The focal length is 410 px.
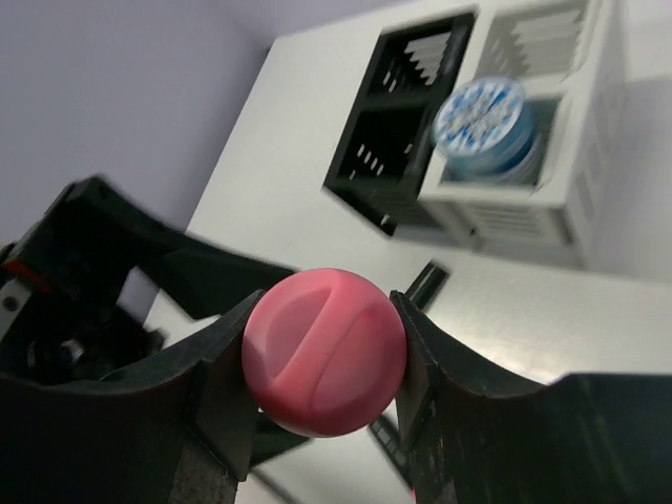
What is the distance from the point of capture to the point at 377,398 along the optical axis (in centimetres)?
10.1

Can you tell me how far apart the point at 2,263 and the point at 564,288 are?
15.16 inches

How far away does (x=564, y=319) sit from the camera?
13.77 inches

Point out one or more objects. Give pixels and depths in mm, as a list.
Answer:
- white organiser [515,221]: 326 mm
- black organiser [394,137]: 431 mm
- blue roll [483,121]: 274 mm

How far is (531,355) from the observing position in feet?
1.164

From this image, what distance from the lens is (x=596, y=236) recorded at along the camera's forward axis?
0.360 m

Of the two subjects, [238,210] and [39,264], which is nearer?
[39,264]

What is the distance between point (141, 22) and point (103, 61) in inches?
4.09

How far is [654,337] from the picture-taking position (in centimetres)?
31.0

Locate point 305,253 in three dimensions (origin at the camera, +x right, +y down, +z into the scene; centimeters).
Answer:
(-5.5, 0.6, 56.5)

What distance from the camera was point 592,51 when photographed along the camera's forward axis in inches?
11.34

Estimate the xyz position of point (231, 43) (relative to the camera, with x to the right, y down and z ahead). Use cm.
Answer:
(-23.8, -43.0, 85.6)

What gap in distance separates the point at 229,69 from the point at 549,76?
0.677 m

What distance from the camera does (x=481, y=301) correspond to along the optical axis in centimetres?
39.8

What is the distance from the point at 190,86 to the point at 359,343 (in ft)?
2.750

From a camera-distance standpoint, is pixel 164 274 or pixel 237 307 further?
pixel 164 274

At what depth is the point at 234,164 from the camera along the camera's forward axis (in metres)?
0.763

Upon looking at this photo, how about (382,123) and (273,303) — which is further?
(382,123)
